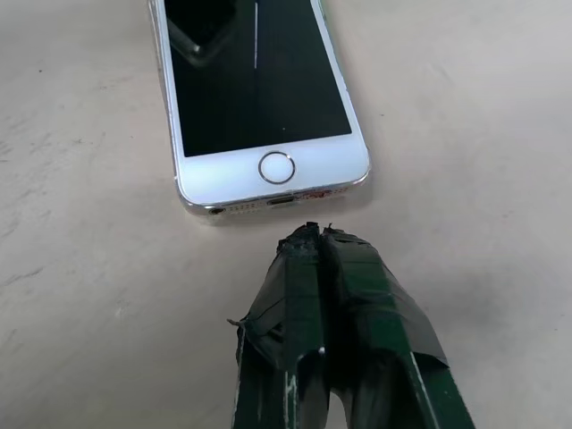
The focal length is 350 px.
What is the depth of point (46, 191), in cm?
10.8
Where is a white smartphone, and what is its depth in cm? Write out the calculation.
Location: (266, 134)
Edge pixels: (167, 110), (344, 84)
Apparent span = sqrt((344 - 167)**2 + (110 - 84)**2) = 179 px
Physical span ~ 5.9 cm
Distance from the camera = focal length * physical span / apparent span = 350 * 5.9 / 179 = 11.5 cm
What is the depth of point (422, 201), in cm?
11.9
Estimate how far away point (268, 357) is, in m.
0.06
